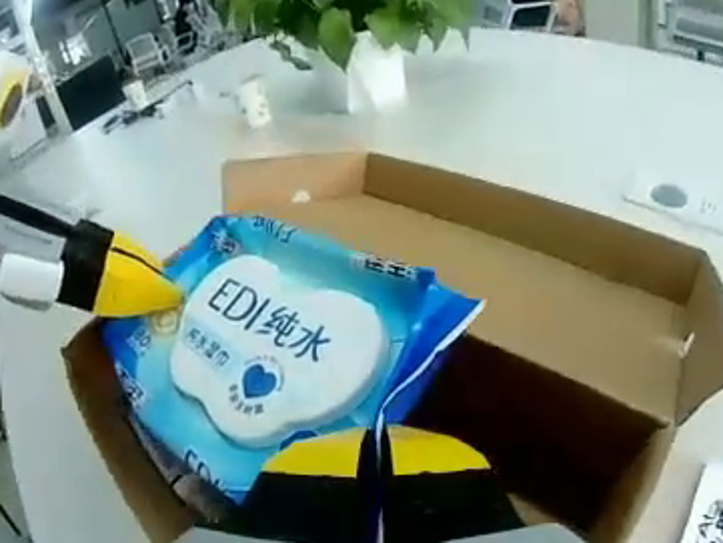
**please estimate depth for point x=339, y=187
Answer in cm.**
It's 36.8 cm away.

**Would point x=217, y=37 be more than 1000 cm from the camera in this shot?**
No.

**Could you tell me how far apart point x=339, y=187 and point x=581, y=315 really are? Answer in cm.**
Around 23.7 cm, point to point.

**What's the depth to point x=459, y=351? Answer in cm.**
18.3 cm from the camera.

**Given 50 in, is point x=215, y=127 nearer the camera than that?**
Yes.

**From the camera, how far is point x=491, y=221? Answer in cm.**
31.8 cm from the camera.

